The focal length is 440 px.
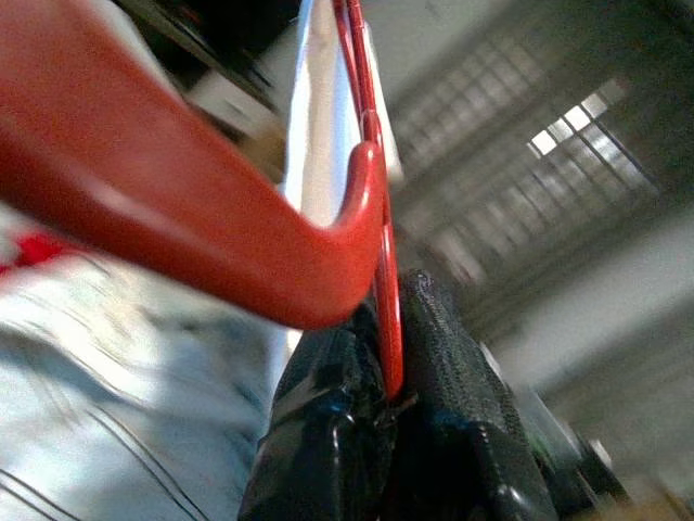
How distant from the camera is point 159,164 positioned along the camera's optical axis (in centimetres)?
5.6

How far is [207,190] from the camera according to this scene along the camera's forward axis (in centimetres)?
5.8

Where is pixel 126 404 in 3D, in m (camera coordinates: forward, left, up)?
(0.284, 0.144, -0.096)

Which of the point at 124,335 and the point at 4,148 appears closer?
the point at 4,148

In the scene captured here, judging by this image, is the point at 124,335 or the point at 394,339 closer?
the point at 394,339

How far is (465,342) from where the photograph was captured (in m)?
0.067

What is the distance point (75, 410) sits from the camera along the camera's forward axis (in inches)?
10.34

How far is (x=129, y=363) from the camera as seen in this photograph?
0.304 meters

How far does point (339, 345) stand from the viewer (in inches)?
2.59

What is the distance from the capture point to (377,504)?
63 mm

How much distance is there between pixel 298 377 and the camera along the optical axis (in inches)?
2.59

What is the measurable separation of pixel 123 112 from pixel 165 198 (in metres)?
0.012

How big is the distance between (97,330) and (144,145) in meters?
0.294

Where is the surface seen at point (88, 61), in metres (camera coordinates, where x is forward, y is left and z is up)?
(0.053, 0.032, 0.024)

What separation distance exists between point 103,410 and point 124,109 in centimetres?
27.5

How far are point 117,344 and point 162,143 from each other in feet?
0.977

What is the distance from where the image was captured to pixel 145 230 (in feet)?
0.180

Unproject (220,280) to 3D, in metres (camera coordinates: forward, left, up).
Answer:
(0.058, 0.017, -0.003)

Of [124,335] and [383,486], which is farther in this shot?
[124,335]

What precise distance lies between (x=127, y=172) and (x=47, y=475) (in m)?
0.261
